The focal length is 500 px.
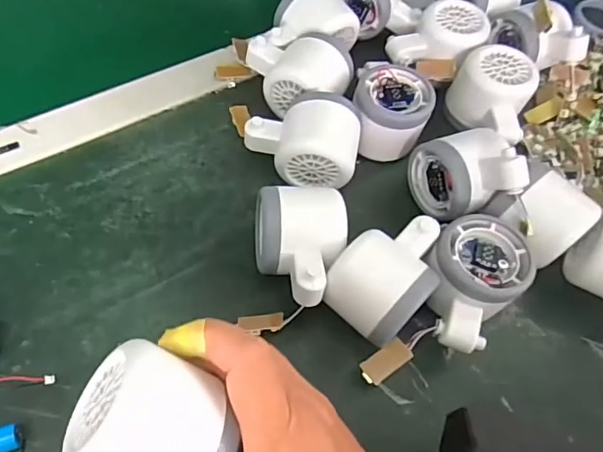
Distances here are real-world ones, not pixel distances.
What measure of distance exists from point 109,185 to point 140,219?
0.126 ft

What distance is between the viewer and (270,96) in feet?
1.326

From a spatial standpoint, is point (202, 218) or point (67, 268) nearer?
point (67, 268)

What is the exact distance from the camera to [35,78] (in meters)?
0.797

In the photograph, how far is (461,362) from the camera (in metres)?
0.341

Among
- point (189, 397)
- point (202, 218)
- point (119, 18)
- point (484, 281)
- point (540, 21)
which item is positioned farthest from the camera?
point (119, 18)

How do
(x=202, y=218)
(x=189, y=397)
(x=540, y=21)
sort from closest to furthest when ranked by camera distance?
(x=189, y=397) → (x=202, y=218) → (x=540, y=21)

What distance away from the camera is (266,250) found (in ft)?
1.029

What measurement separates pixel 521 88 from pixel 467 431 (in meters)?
0.276

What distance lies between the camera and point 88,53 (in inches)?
32.60

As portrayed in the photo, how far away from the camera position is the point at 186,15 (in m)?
0.853

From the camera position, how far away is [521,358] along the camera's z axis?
0.346m

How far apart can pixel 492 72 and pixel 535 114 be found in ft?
0.253

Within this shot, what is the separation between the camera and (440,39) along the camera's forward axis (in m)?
0.434

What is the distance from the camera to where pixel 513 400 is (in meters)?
0.331

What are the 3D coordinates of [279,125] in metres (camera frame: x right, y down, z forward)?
(-0.018, -0.075, 0.373)

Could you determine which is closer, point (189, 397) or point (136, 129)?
point (189, 397)

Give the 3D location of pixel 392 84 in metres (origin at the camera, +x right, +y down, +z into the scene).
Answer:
(0.068, -0.109, 0.395)

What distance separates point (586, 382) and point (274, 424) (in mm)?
251

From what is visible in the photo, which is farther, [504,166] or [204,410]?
[504,166]

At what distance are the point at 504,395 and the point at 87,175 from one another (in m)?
0.330

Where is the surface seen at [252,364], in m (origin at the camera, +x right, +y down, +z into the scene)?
(-0.020, 0.056, 0.198)

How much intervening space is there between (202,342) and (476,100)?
316 millimetres
